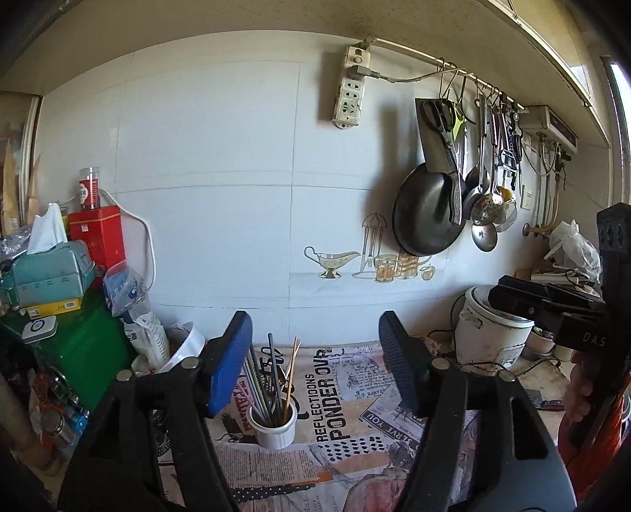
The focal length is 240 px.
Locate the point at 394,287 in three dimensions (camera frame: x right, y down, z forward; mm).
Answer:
(208, 91, 620)

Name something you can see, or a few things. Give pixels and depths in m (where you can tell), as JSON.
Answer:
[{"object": "white ribbed cup", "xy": [275, 432], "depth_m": 0.325}, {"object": "green box", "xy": [87, 347]}, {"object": "newspaper-print cloth", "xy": [347, 398], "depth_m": 0.504}]

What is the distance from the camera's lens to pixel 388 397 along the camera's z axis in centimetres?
50.1

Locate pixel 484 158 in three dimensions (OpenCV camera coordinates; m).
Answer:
(0.418, -0.237, 0.461)

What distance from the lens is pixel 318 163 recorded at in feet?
1.616

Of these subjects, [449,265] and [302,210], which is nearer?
[302,210]

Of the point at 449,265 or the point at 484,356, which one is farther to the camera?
the point at 449,265

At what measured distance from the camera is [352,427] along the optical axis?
419 millimetres

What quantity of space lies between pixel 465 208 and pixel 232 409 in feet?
2.356

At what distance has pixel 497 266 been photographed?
683 millimetres

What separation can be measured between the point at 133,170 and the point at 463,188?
0.782m

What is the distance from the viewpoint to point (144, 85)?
35.4 centimetres

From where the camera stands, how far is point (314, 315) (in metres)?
0.604

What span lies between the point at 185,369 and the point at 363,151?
1.723 feet

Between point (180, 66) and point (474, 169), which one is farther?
point (474, 169)

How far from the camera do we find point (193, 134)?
425 mm

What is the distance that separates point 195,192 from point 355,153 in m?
0.359

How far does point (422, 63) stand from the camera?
431 millimetres
